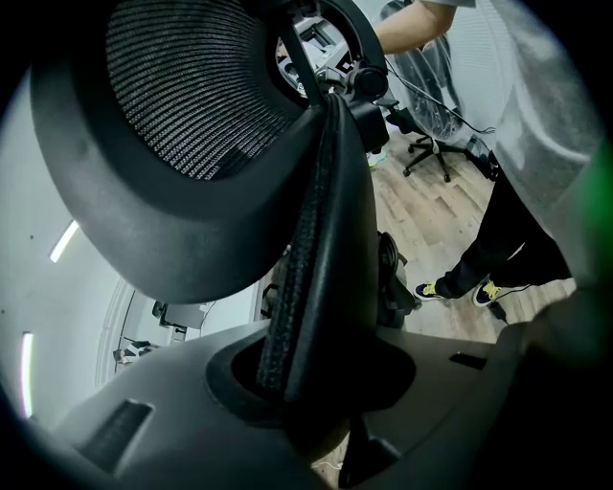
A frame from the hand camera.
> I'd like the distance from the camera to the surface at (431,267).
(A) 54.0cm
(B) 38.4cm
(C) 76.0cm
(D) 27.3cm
C
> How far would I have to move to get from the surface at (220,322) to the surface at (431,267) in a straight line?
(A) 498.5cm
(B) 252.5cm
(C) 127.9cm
C
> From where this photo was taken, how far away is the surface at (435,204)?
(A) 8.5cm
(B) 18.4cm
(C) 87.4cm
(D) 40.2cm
C
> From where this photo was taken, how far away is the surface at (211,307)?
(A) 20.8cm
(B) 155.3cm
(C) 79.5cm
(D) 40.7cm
C
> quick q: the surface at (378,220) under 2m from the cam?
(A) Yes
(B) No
A
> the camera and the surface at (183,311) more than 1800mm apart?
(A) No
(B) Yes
A
